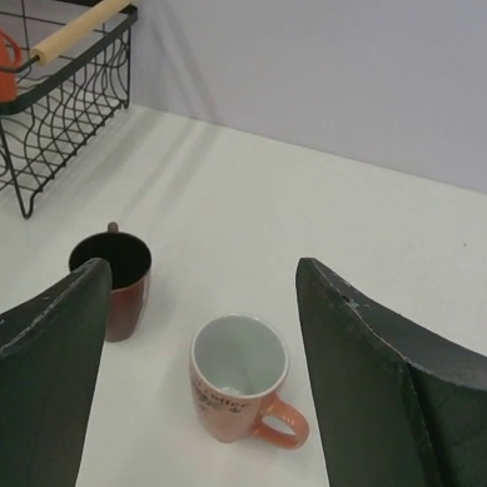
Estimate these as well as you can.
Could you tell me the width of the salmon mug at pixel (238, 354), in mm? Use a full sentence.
The salmon mug at pixel (238, 354) measures 67 mm across.
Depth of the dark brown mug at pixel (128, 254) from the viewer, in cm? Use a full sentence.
The dark brown mug at pixel (128, 254) appears at a camera distance of 42.6 cm.
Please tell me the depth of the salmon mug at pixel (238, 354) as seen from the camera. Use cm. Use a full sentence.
The distance from the camera to the salmon mug at pixel (238, 354) is 38.1 cm.
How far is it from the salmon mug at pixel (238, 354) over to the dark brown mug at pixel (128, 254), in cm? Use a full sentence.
The salmon mug at pixel (238, 354) and the dark brown mug at pixel (128, 254) sit about 12.7 cm from each other.
